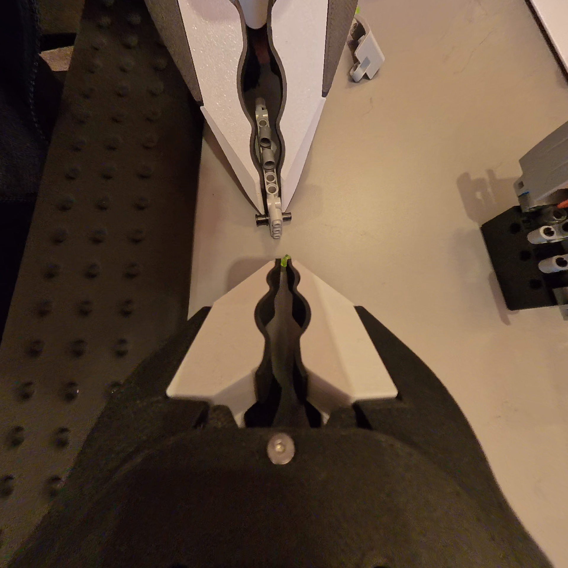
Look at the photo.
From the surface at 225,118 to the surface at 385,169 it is 11 cm.
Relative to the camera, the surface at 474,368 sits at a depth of 14 cm.
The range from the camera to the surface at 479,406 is 13 cm.
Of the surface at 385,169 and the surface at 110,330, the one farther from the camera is the surface at 385,169.
